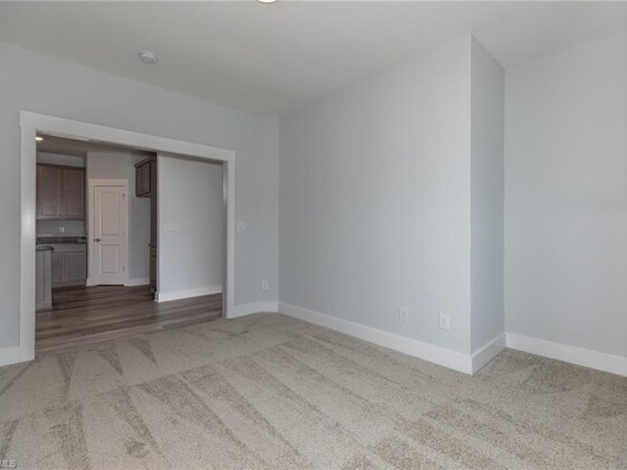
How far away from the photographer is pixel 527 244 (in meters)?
2.99

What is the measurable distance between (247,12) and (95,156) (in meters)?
5.91

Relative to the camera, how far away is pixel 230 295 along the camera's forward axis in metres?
4.23

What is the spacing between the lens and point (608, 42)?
254cm

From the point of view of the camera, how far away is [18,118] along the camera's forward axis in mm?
2855

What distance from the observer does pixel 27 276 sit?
9.44ft

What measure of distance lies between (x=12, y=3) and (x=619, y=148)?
448 centimetres

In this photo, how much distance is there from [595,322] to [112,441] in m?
3.44

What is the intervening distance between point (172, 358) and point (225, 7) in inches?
109

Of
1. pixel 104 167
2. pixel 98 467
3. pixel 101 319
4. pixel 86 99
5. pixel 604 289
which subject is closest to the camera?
pixel 98 467

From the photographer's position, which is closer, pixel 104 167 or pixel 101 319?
pixel 101 319

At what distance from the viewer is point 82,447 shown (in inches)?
68.1

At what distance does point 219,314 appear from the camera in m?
4.46

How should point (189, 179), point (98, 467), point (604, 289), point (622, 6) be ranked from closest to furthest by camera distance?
point (98, 467) < point (622, 6) < point (604, 289) < point (189, 179)

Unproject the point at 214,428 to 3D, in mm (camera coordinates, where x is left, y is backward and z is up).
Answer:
(550, -1883, -1082)

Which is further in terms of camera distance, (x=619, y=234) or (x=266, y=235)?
(x=266, y=235)

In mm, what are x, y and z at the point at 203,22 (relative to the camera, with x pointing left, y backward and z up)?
(799, -2460, 1552)

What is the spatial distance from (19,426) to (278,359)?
166 cm

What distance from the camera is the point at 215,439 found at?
1784mm

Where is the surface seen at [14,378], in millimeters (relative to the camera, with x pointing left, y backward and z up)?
(2202, -2528, -1063)

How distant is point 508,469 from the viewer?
1.53m

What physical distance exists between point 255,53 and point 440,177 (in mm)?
1891

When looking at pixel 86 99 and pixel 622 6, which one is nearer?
pixel 622 6
